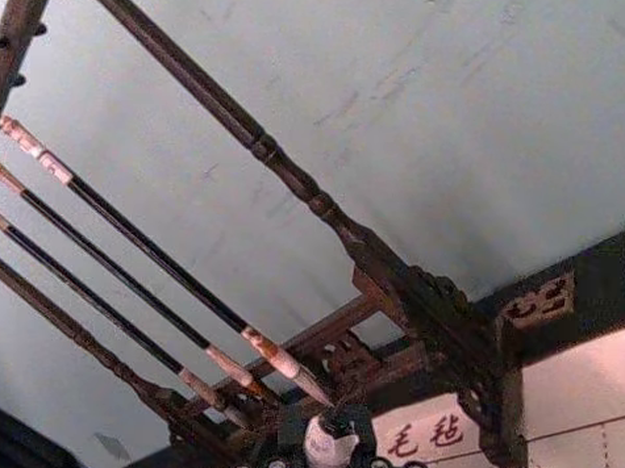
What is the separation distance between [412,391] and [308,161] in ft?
0.61

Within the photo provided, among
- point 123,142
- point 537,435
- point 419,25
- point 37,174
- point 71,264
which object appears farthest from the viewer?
point 71,264

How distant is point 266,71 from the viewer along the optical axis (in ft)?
1.16

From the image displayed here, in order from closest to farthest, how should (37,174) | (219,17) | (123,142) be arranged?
(219,17) → (123,142) → (37,174)

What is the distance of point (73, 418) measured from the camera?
2.680ft

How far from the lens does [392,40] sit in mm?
318

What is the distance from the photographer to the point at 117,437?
80.7 cm

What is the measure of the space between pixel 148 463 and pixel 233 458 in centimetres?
43.9

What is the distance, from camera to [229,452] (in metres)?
0.42

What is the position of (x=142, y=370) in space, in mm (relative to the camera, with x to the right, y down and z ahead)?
(-221, 177, 661)

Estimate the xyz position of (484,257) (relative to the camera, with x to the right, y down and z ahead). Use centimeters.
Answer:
(12.8, 1.7, 38.7)

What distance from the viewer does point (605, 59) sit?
11.38 inches

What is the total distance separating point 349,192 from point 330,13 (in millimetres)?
126

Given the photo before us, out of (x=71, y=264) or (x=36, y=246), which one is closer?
(x=36, y=246)

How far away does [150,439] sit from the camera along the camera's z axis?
77.7 centimetres

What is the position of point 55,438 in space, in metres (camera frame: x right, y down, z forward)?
(-0.457, 0.364, 0.890)

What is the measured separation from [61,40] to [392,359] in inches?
13.25

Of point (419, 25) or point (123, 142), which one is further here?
point (123, 142)

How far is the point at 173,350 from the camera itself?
597 millimetres

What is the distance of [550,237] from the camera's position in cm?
36.0

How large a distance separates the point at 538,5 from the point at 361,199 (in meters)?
0.17

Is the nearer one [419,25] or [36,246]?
[419,25]

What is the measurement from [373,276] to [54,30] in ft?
1.01
